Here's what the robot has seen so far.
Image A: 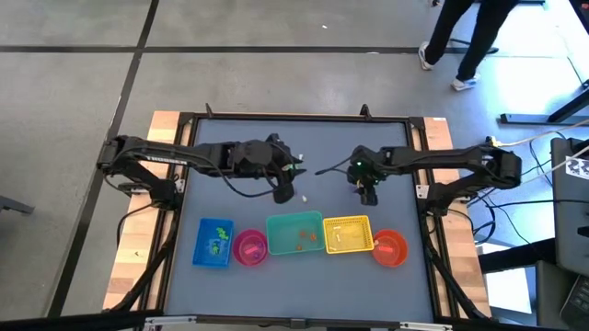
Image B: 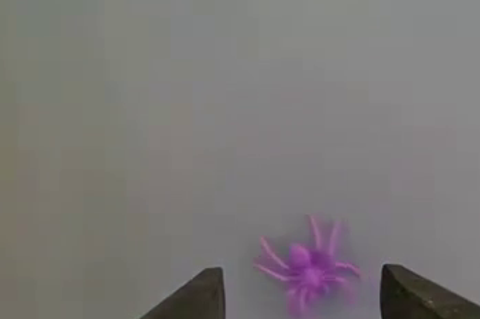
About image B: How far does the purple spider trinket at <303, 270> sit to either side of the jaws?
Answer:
0.4 cm right
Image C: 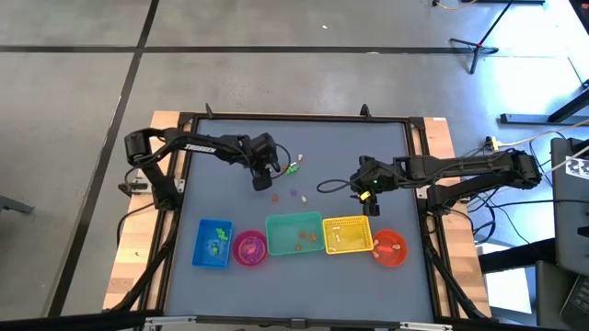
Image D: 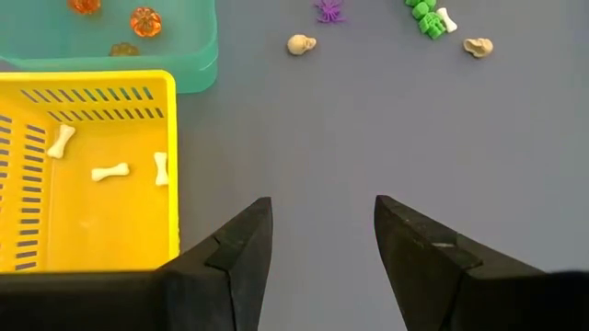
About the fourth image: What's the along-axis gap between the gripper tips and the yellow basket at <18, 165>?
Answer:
~8.2 cm
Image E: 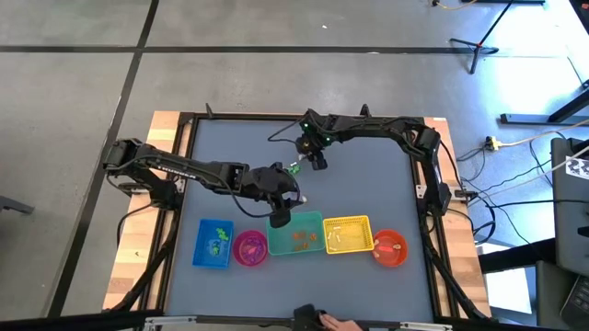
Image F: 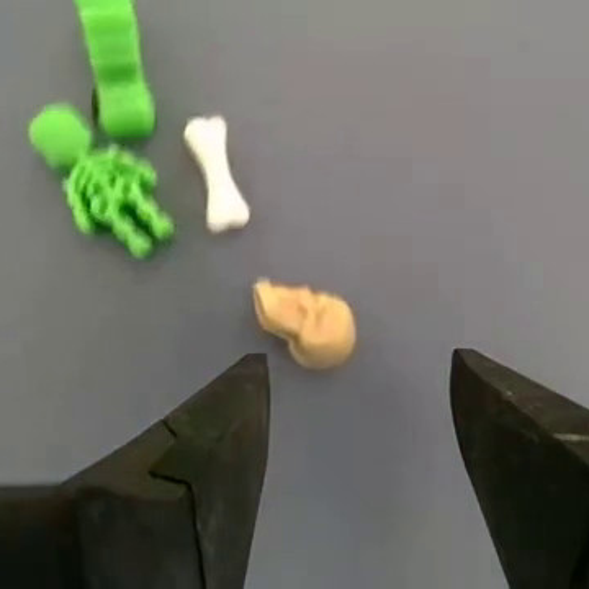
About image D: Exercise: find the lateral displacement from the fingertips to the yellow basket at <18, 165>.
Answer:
18.7 cm left
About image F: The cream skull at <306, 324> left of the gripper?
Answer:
yes
